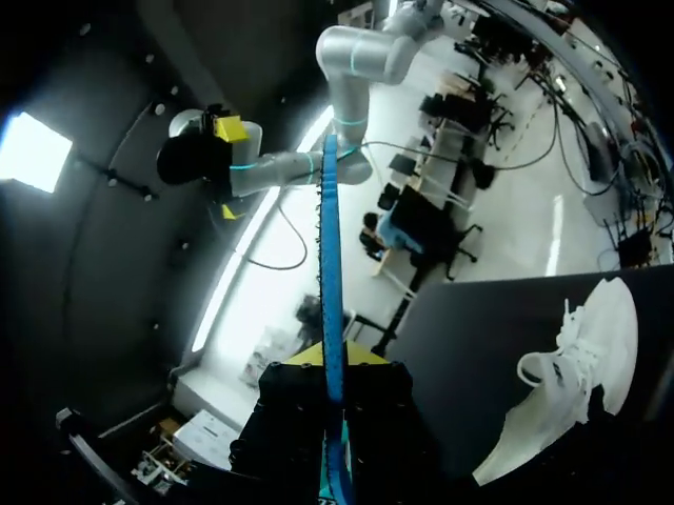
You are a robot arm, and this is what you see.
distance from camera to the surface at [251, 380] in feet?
10.0

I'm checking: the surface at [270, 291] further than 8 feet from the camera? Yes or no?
yes

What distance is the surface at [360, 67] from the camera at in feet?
1.0

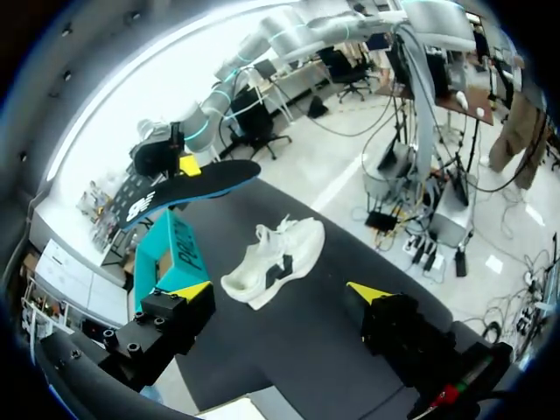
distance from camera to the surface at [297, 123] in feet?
9.1

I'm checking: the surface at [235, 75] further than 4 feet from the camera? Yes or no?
no

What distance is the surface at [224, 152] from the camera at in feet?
10.7

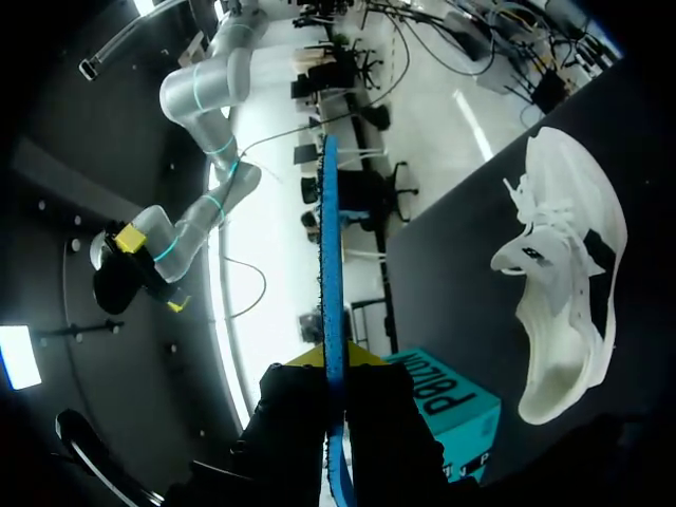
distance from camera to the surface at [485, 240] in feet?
1.0

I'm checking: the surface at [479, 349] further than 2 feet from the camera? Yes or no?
no

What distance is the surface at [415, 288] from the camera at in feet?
2.1

